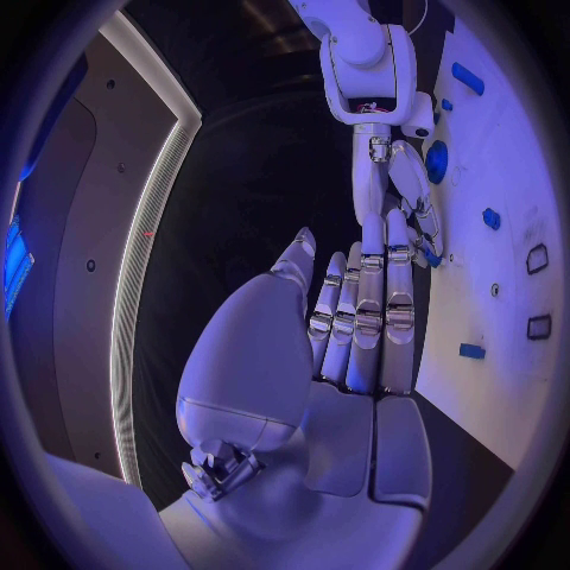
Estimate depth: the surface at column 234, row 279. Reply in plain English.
The surface at column 234, row 279 has a depth from the camera of 25.6 inches.
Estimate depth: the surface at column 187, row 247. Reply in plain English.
The surface at column 187, row 247 has a depth from the camera of 30.7 inches.
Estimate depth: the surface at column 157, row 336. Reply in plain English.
The surface at column 157, row 336 has a depth from the camera of 30.2 inches.
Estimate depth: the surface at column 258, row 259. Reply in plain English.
The surface at column 258, row 259 has a depth from the camera of 24.8 inches.
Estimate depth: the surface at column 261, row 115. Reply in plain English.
The surface at column 261, row 115 has a depth from the camera of 31.0 inches.
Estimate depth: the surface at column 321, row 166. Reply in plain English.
The surface at column 321, row 166 has a depth from the camera of 24.1 inches.
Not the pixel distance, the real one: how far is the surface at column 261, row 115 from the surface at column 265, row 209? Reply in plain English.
The surface at column 261, row 115 and the surface at column 265, row 209 are 23.8 inches apart.
